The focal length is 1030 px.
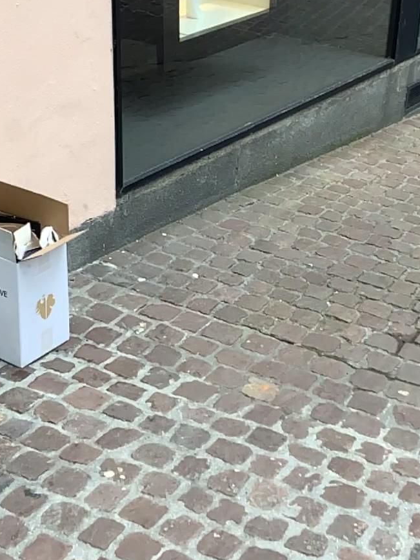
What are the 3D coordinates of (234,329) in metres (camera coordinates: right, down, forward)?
(0.08, 0.15, 3.21)

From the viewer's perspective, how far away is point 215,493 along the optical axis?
248 cm

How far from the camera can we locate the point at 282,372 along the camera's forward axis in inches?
118

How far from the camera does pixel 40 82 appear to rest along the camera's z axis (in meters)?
3.08

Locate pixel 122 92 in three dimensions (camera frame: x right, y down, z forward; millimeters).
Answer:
(-385, -832, 4555)

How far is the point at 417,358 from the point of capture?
314 cm

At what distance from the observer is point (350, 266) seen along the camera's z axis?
3.67 metres

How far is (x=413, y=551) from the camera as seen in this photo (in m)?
2.33

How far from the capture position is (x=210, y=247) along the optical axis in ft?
12.1

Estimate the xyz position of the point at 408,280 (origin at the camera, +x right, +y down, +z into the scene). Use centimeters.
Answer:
(70, 0, 362)

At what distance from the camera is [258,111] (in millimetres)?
4393

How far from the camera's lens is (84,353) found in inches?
119
